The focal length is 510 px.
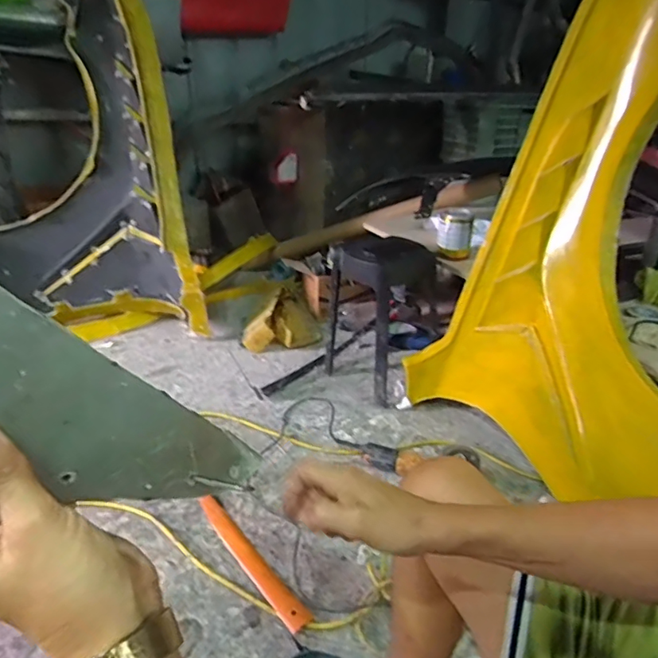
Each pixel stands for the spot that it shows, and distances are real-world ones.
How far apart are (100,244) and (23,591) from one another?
1774 millimetres

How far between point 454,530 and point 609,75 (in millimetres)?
1030

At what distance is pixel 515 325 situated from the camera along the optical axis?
1.275 m

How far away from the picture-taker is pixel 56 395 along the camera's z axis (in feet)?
0.938

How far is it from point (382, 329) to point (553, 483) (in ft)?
1.887

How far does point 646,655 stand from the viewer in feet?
1.561

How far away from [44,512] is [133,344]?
162.0 centimetres

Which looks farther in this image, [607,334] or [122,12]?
[122,12]

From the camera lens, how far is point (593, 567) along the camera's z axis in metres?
0.381

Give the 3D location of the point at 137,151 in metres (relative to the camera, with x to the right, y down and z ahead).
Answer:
(-0.642, -0.604, 1.772)

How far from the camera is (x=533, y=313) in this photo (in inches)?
48.79

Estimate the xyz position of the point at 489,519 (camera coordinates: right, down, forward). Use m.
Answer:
(0.129, 0.151, 0.401)

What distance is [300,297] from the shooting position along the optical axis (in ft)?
6.794

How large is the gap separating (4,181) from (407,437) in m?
1.570

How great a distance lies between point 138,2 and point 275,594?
1.740 m

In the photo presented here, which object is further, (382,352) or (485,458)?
(382,352)

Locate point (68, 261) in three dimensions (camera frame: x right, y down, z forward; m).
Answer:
(-0.887, -0.237, 1.837)

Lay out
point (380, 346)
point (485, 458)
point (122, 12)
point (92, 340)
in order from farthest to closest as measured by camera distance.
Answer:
1. point (92, 340)
2. point (122, 12)
3. point (380, 346)
4. point (485, 458)

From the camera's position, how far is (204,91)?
2339mm

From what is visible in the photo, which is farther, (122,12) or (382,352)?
(122,12)

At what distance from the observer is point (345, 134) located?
207.9cm

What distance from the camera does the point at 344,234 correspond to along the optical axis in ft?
6.166

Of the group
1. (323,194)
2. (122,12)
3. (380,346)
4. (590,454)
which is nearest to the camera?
(590,454)
